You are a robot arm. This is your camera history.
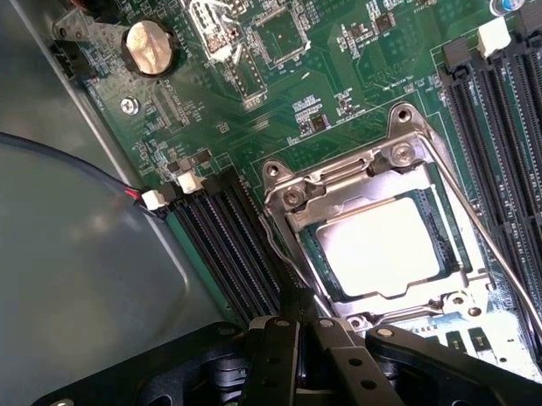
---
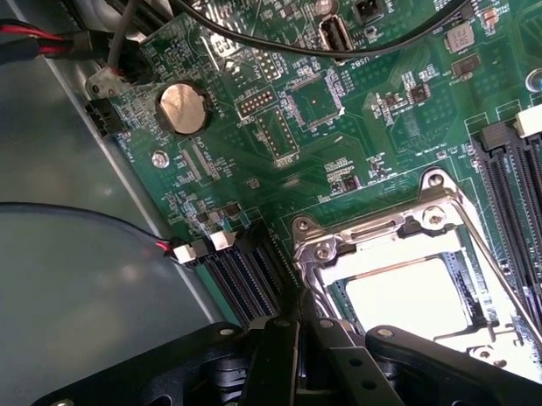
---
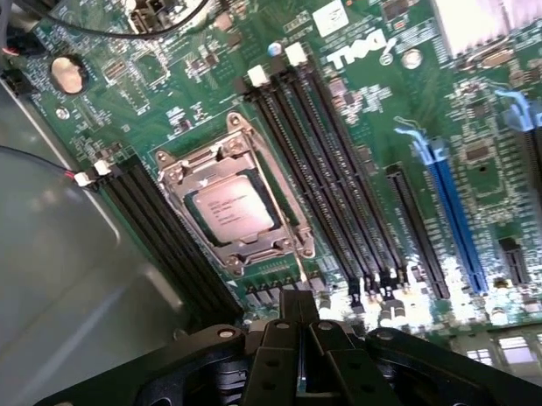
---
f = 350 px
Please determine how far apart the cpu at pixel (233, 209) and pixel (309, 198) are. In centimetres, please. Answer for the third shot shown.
4.8 cm
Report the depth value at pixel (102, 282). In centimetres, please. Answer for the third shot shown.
22.7 cm
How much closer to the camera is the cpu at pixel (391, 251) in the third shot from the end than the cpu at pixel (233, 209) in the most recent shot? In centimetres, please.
6.9 cm
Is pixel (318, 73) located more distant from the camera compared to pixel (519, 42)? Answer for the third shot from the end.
Yes
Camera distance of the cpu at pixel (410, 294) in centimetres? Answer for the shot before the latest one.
14.5 cm
